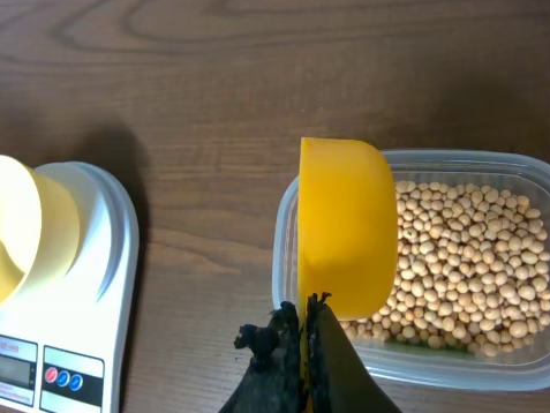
### Please check if the yellow plastic scoop at (347, 212)'s width goes beyond 1.7 cm. Yes or no?
Yes.

### How far apart, point to point, are the blue TARE button at (76, 382) and the white scale at (53, 337)? I need it in centimetres. Tell me briefly.
Approximately 4.3 cm.

### the depth at the pale yellow bowl at (4, 234)? I need it in centimetres. Tell me briefly.
About 32.5 cm from the camera.

